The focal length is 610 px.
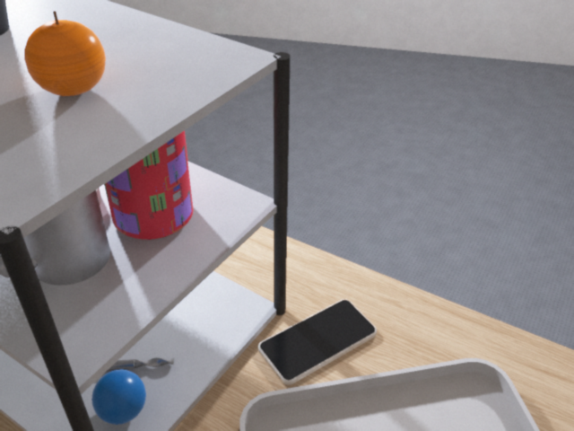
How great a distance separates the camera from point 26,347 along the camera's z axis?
20.61 inches

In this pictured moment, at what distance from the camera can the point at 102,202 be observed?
0.674m

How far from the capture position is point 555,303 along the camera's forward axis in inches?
81.27

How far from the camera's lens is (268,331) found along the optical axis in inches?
30.44

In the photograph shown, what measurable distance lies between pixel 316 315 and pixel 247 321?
0.294 ft

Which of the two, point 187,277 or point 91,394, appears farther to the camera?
point 91,394

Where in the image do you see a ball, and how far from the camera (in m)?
(118, 397), 0.629 m

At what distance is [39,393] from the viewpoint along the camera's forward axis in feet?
2.262

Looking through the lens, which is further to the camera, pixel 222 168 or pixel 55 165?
pixel 222 168

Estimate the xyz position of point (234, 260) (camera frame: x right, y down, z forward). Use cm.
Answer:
(-7.5, 6.5, 86.9)

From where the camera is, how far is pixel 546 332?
1.967 meters

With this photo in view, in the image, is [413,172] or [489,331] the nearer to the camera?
[489,331]

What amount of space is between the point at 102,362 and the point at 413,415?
0.357 metres

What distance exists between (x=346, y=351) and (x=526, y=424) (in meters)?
0.214

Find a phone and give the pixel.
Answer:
(316, 341)

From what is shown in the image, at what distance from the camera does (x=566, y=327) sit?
198.5 centimetres

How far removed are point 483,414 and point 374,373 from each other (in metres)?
0.129

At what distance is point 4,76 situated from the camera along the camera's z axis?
527mm

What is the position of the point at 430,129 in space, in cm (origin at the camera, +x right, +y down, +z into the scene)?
(68.6, -40.8, 288.5)
